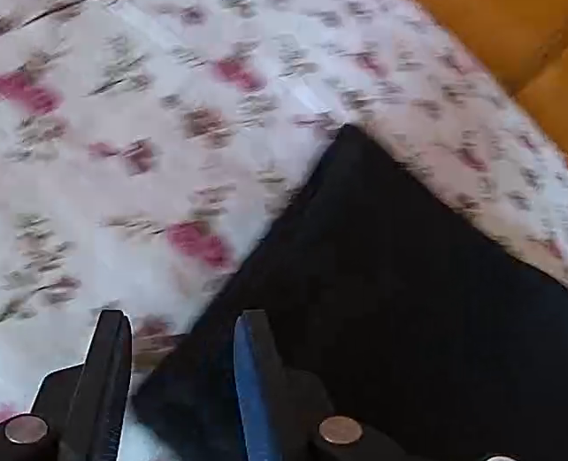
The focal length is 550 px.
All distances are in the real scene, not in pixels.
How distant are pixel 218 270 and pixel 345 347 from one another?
0.06 metres

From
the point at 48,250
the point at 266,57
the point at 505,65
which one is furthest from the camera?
the point at 505,65

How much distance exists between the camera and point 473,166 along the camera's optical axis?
38.1 centimetres

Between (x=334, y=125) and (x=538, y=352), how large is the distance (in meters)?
0.17

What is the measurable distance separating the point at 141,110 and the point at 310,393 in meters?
0.18

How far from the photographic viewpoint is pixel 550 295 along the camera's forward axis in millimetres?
295

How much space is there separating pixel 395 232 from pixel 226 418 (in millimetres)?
140

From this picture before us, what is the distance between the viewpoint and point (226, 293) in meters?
0.21

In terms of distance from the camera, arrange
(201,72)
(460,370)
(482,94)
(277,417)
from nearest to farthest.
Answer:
(277,417) → (460,370) → (201,72) → (482,94)

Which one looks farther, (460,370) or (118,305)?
(460,370)

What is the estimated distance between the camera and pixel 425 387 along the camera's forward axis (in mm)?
221

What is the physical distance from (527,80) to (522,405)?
398 millimetres

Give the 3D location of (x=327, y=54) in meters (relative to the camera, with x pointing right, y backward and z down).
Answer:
(0.032, -0.351, -0.116)

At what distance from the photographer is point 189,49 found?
0.920 feet

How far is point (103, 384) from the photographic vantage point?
0.09 metres

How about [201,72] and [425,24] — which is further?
[425,24]

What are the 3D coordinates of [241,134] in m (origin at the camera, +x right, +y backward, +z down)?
(-0.021, -0.269, -0.047)

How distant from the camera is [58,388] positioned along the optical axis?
0.09 meters

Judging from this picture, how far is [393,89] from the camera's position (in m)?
0.37

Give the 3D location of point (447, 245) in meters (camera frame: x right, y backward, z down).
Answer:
(0.090, -0.292, 0.009)

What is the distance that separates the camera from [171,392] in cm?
17.4

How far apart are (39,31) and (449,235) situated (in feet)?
0.79

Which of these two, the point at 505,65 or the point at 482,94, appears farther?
the point at 505,65
